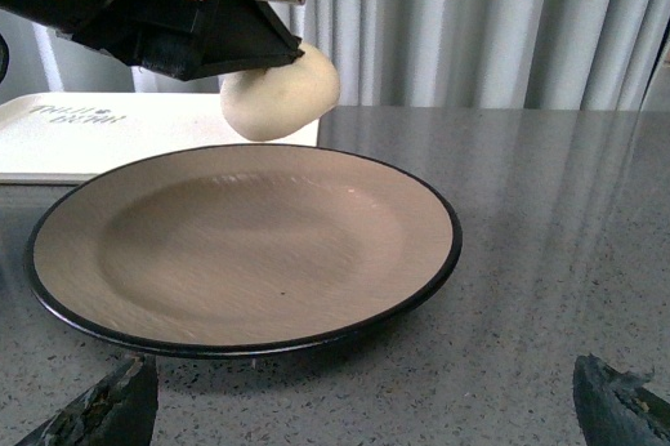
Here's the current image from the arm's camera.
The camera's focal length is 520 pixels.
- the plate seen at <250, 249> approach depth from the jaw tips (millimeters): 199
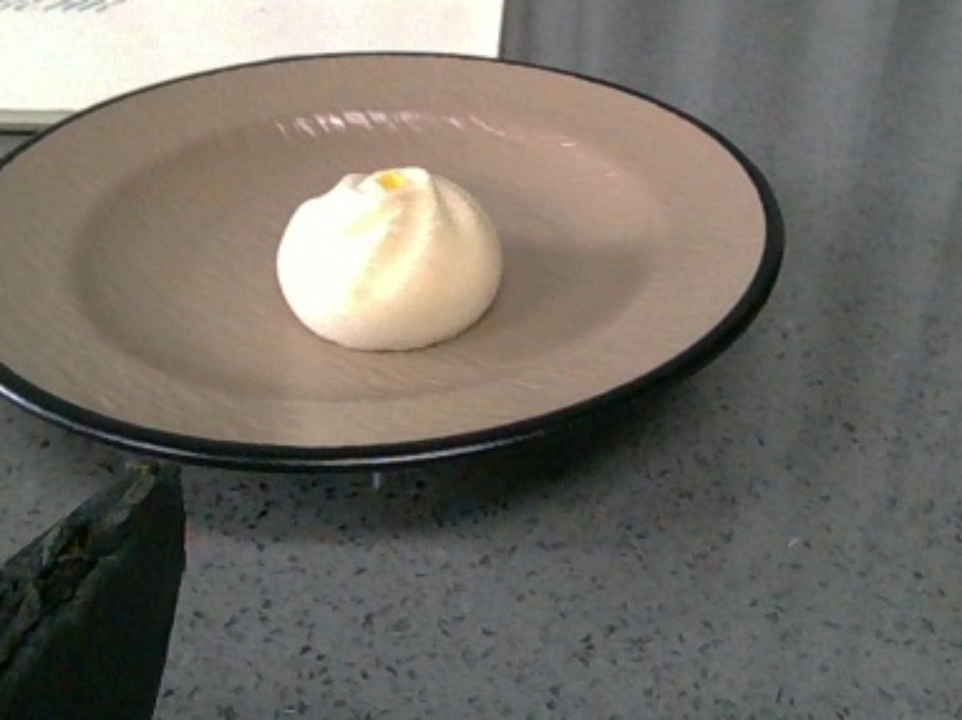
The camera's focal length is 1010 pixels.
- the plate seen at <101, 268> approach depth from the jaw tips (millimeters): 167
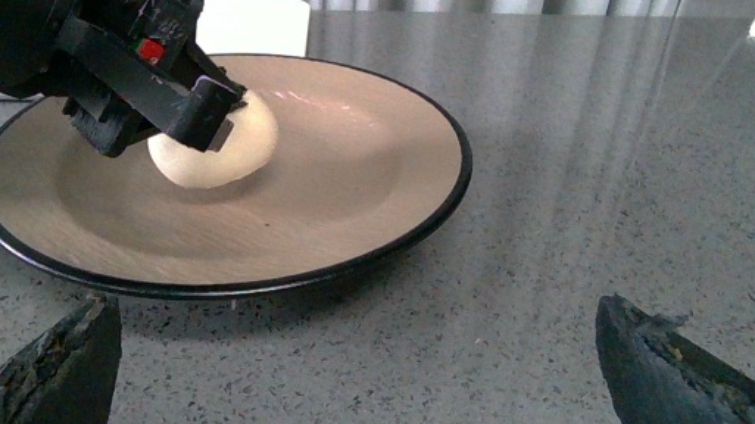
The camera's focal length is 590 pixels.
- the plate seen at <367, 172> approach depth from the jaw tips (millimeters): 187
